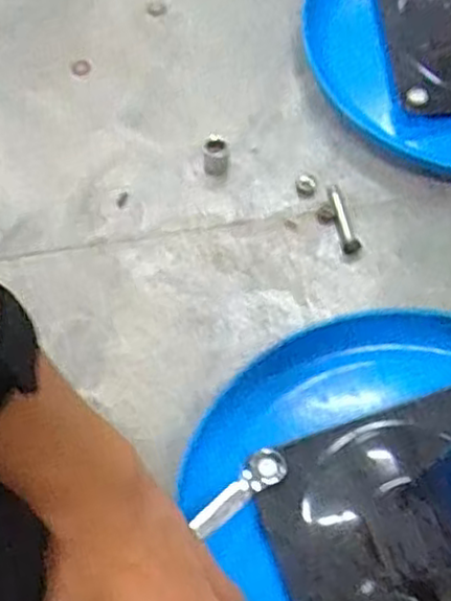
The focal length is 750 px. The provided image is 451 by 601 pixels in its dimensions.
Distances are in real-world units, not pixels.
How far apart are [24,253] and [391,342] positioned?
27.5 centimetres

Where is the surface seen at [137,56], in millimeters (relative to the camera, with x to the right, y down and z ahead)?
(-77, -210, 659)

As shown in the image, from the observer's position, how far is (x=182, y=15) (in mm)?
679

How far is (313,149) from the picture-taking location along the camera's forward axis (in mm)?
598

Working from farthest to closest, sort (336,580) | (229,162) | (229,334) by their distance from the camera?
(229,162) > (229,334) > (336,580)

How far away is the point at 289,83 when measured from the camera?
24.90 inches

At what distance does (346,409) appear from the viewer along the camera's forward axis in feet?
1.64

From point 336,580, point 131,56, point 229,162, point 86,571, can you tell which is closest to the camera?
point 86,571

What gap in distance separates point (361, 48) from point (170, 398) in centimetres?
33.5

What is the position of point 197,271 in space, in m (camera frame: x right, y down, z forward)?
(-0.021, -0.021, 0.555)

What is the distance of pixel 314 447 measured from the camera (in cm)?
45.7

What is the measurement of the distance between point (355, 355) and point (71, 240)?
0.744 feet

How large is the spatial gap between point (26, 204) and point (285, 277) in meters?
0.21

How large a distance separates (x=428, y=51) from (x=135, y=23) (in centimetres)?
25.2

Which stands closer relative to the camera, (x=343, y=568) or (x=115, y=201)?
(x=343, y=568)

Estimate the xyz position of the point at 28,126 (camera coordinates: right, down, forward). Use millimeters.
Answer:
(-162, -143, 618)

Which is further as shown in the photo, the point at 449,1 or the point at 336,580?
the point at 449,1

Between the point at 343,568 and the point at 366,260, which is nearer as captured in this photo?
the point at 343,568

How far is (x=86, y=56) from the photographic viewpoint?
65.7 cm

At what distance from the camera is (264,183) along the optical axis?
586 millimetres

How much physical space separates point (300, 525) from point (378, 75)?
37.3 centimetres

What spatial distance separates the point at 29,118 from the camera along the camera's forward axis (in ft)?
2.05

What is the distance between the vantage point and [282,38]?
652 mm
